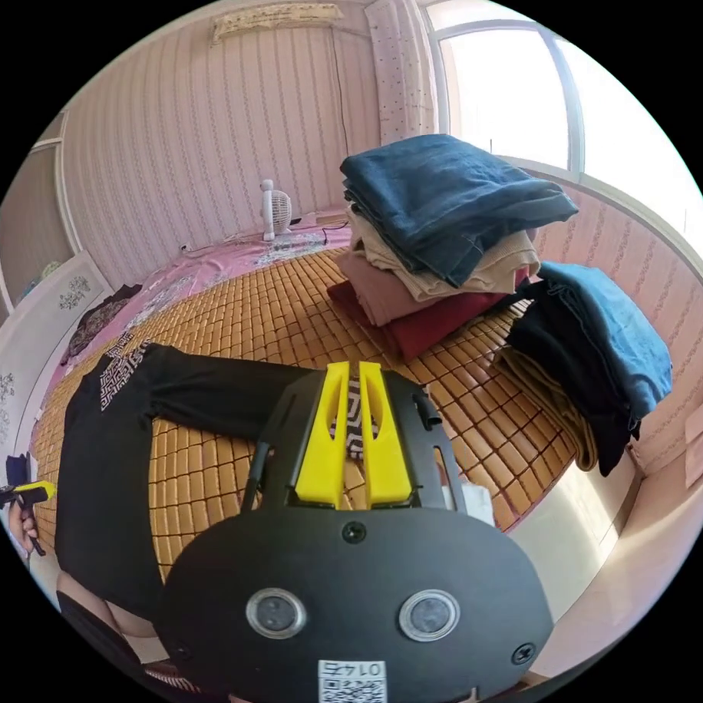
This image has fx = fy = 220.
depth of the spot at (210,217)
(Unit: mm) ~1083mm
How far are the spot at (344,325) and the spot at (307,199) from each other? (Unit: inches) ~58.0in
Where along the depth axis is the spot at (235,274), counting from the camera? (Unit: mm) ~622mm
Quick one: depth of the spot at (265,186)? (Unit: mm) ~747mm
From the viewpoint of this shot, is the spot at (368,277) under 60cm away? yes
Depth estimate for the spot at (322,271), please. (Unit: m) ~0.532m
